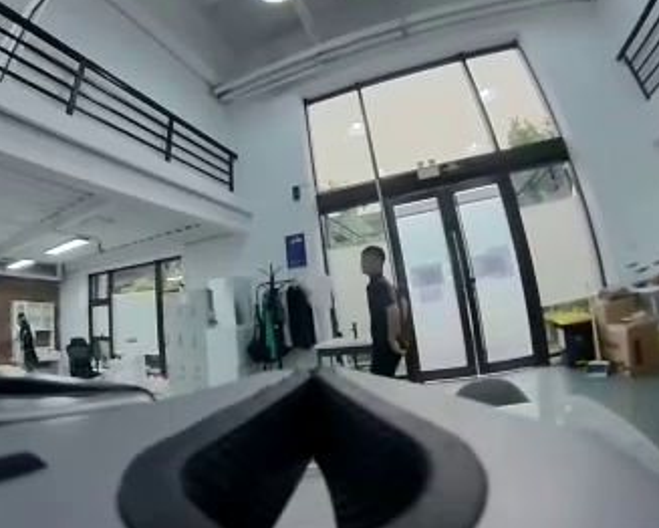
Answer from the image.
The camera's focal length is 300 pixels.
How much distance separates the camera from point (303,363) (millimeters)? Looks like 3721 mm.
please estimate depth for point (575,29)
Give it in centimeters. I'd say 281.7 cm.
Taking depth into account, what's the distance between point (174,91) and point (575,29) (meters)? Best guess: 5.743 m.
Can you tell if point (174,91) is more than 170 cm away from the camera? Yes.
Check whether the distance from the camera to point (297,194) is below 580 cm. Yes.
